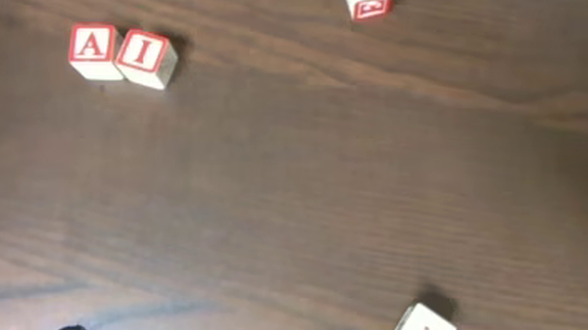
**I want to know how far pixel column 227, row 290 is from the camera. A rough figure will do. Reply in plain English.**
Close to 15 in.

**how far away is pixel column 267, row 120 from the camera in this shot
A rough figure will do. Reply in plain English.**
Depth: 16 in.

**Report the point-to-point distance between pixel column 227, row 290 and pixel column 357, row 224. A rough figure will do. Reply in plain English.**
Roughly 4 in in a straight line.

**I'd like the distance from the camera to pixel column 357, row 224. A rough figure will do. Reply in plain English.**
Looks like 16 in.

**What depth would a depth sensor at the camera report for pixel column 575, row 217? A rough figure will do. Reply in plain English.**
It's 15 in away.

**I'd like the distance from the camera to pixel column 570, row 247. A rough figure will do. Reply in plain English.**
The camera is 15 in from pixel column 570, row 247.

